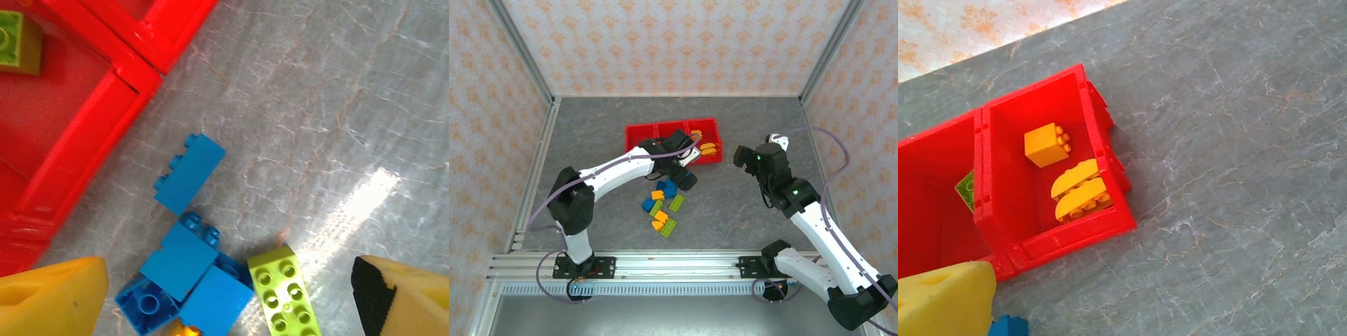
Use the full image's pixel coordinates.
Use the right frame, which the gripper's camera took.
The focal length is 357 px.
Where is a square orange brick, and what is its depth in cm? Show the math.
Pixel: (1047, 145)
Endpoints: (1040, 128), (1053, 163)
Size in the image = √((1053 − 1040)² + (163 − 128)²) = 37 px
Physical size ≈ 4.4 cm
Depth = focal length × physical size ÷ size in the image = 357 × 4.4 ÷ 37 = 42.5 cm
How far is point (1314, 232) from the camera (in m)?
0.316
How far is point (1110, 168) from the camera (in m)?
0.316
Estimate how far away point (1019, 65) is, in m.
0.536
